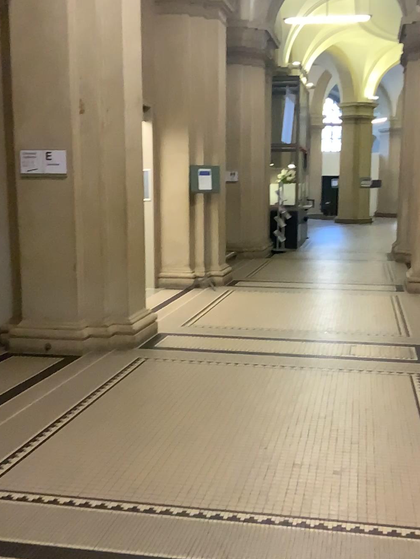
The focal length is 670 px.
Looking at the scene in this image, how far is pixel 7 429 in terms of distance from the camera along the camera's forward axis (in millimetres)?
4143

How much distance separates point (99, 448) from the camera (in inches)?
152

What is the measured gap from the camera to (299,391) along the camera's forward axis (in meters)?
4.84

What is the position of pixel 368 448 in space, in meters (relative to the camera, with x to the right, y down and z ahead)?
(0.91, 0.97, 3.82)

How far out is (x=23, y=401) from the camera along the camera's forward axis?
465 centimetres

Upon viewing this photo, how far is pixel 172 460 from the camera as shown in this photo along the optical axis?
12.1 ft

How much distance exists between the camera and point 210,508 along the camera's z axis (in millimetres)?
3148

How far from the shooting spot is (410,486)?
3.34 m

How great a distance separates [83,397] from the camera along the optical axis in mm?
4736

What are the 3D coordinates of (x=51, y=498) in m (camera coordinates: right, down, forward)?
(-0.75, 1.04, 3.24)

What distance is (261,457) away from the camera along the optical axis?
12.2ft

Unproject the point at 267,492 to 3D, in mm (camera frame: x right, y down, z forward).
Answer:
(282, 1047, 3298)

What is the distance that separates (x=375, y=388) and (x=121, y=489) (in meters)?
2.24
